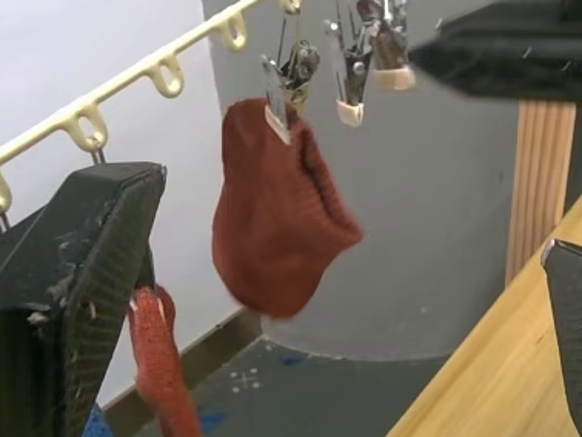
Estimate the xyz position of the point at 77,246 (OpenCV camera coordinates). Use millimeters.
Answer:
(-25, 3, 72)

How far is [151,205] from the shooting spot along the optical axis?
0.320ft

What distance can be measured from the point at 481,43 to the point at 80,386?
16.6 centimetres

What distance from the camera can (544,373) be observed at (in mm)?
380

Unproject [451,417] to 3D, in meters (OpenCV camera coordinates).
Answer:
(0.098, 0.121, 0.368)

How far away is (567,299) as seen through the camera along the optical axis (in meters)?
0.101

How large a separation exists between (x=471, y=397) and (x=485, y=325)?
72mm

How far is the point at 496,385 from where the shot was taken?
381 millimetres

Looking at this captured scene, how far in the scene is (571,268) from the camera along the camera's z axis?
0.101m

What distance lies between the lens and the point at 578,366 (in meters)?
0.094

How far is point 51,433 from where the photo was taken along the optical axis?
0.237ft

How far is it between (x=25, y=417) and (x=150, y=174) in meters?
0.039

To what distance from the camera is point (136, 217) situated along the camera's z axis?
0.088 metres

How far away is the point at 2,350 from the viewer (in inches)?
2.57

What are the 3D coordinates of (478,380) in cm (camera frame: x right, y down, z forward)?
(12.1, 10.5, 38.8)
